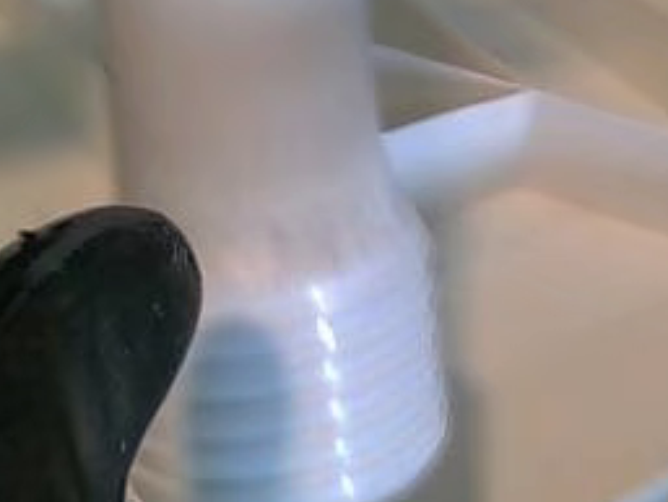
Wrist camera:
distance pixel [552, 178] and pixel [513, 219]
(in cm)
Roughly 1.9 centimetres

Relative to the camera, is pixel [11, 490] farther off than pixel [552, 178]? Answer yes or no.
No

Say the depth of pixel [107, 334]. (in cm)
Roughly 8.2 centimetres

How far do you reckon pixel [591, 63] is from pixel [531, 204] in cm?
Roughly 7.6 centimetres

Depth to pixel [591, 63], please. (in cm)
Roughly 30.6 centimetres

